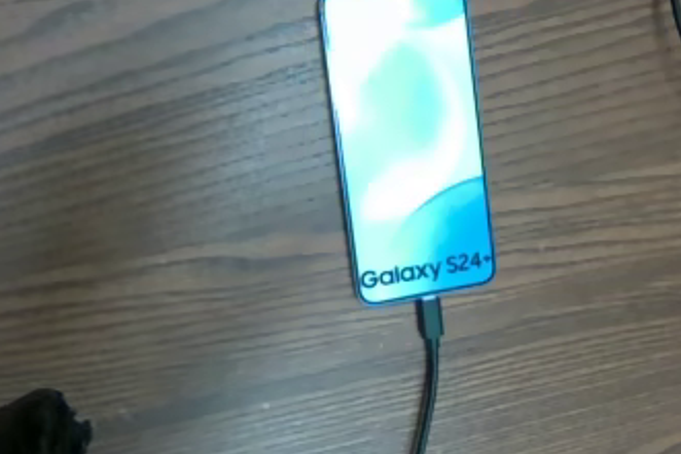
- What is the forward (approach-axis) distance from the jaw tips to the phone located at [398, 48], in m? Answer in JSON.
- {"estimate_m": 0.259}
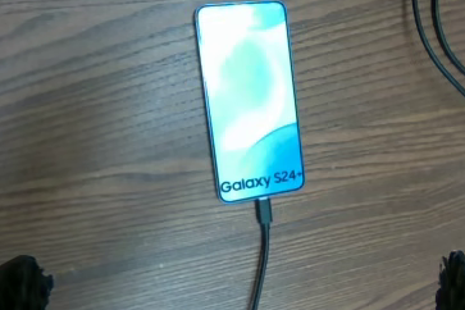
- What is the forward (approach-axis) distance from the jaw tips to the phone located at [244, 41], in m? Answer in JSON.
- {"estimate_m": 0.259}
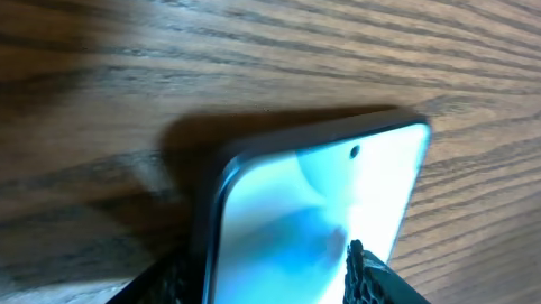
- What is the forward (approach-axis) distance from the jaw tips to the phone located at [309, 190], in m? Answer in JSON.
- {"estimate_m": 0.006}
